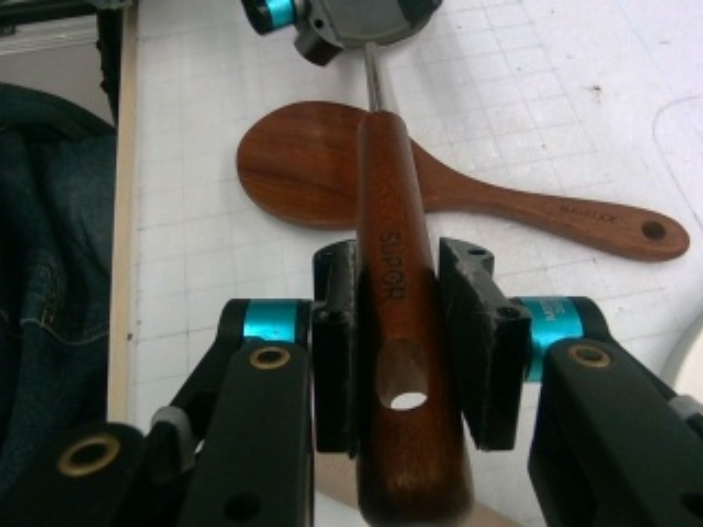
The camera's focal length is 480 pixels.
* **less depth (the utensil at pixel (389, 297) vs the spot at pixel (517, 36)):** the utensil at pixel (389, 297)
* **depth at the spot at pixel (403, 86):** 11 inches
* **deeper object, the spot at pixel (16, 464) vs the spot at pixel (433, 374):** the spot at pixel (16, 464)
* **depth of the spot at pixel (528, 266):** 9 inches
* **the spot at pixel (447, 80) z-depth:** 11 inches
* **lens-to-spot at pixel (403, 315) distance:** 4 inches
